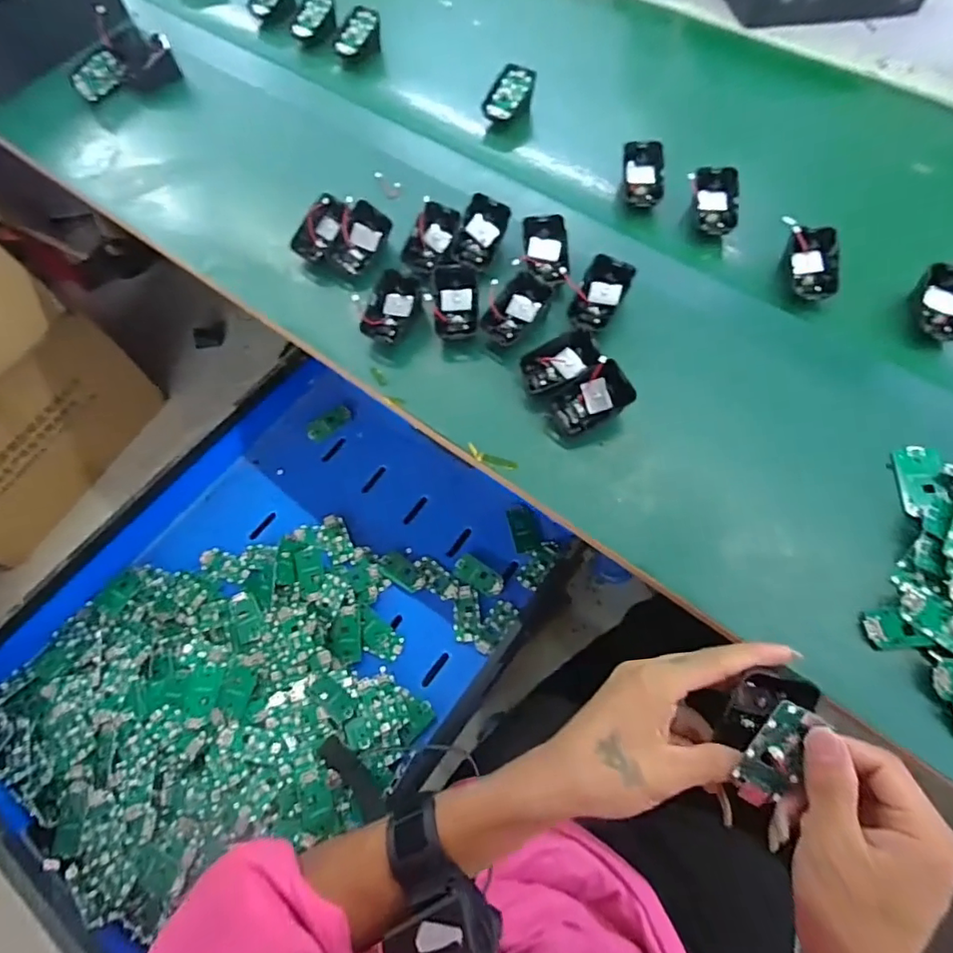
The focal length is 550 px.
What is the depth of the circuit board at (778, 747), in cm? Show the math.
Endpoints: (801, 707), (752, 805)
Physical span ≈ 6.2 cm
Apparent span = √((801 − 752)² + (805 − 707)²) = 110 px
Distance = focal length × physical span ÷ apparent span = 550 × 6.2 ÷ 110 = 31.0 cm
